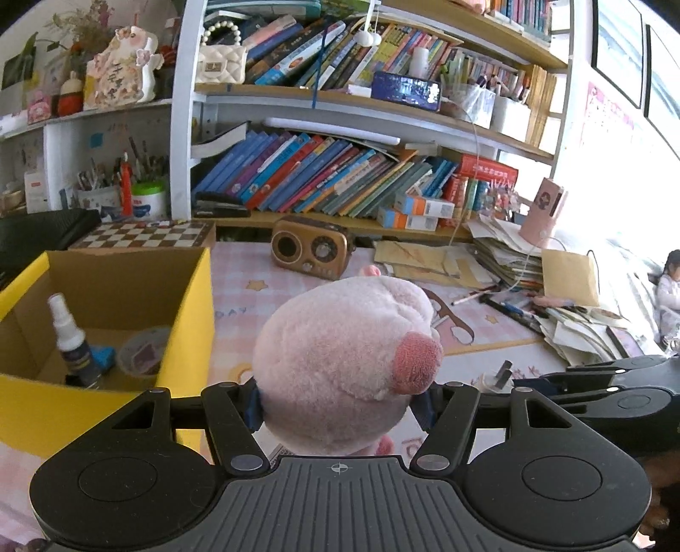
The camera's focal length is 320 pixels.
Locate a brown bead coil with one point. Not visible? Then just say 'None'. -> None
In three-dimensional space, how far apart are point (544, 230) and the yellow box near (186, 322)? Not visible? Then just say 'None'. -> 73.7 centimetres
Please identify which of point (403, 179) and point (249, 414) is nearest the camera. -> point (249, 414)
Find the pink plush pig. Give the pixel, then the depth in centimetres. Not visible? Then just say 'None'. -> (340, 364), 10.0 centimetres
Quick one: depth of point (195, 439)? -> 22.7 centimetres
